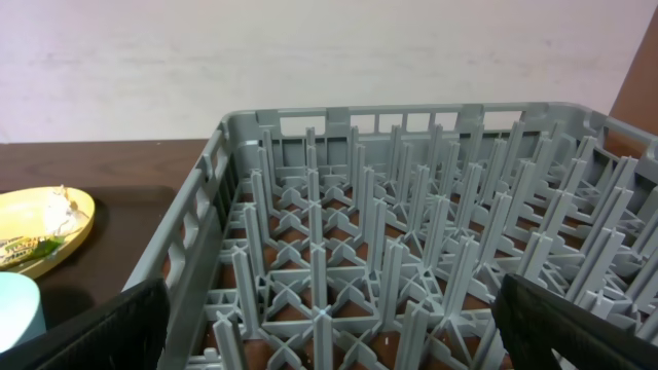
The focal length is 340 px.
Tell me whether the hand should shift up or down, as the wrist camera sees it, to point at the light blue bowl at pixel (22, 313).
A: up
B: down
B: down

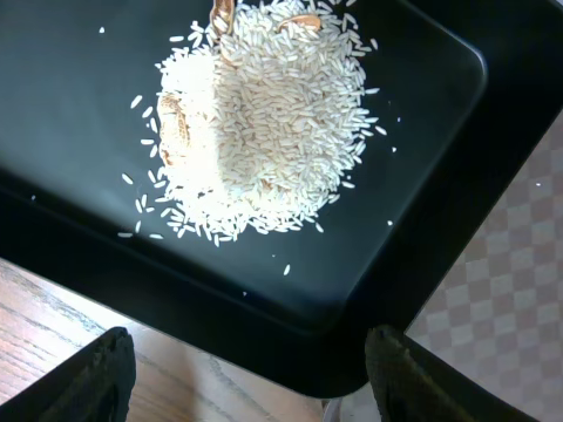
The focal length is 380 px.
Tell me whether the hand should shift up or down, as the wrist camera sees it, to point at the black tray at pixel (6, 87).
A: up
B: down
A: up

